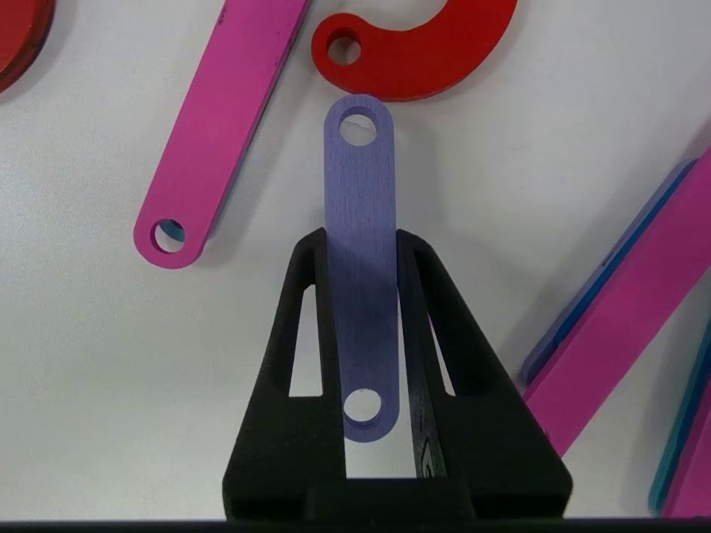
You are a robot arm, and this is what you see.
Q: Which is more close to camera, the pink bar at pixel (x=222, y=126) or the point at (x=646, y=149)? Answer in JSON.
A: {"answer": "pink bar at pixel (x=222, y=126)"}
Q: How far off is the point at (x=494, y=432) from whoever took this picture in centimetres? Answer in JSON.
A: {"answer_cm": 7.4}
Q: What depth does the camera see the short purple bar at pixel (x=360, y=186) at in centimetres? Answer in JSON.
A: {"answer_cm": 12.1}
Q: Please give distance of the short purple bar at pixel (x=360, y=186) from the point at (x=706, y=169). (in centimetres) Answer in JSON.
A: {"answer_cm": 10.3}
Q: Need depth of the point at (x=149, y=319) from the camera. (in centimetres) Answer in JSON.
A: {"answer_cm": 14.3}
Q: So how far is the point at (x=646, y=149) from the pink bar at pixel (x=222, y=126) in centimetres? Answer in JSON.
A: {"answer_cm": 12.7}
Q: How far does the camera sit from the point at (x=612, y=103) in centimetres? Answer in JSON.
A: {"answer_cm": 14.8}
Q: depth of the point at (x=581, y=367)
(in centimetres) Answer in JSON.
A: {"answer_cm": 14.8}
